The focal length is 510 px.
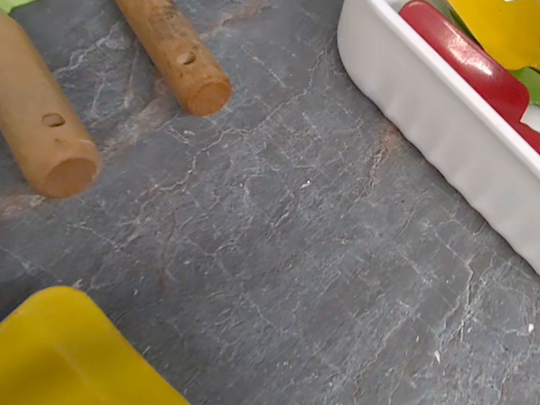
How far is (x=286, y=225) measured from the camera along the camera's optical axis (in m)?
0.233

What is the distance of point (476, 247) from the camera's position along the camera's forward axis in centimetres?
24.5

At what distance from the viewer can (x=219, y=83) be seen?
0.721ft

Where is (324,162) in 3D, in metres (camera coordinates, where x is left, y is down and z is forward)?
(-0.028, -0.019, 0.249)

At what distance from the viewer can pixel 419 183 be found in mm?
253

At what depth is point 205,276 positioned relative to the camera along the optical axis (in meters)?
0.219

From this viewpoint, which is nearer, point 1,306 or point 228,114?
point 1,306

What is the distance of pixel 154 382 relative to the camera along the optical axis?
0.617 feet

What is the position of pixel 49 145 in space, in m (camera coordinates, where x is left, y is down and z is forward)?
(0.070, -0.019, 0.190)

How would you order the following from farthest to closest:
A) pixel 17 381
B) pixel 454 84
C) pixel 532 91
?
pixel 532 91 > pixel 454 84 > pixel 17 381

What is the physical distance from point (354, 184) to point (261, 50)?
0.083 meters

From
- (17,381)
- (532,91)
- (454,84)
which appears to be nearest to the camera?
(17,381)

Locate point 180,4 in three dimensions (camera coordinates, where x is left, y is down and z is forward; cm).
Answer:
(4.3, -9.5, 27.1)

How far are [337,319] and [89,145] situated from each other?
0.113 metres

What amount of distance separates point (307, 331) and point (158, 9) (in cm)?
14.4

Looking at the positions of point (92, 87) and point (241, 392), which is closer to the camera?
point (241, 392)

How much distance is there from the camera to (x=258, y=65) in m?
0.264

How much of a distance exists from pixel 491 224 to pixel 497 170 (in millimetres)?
39

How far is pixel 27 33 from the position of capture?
0.247 metres

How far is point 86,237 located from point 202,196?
0.146ft

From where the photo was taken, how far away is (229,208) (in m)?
0.232

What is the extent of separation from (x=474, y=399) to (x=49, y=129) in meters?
0.192

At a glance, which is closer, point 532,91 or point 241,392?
point 241,392
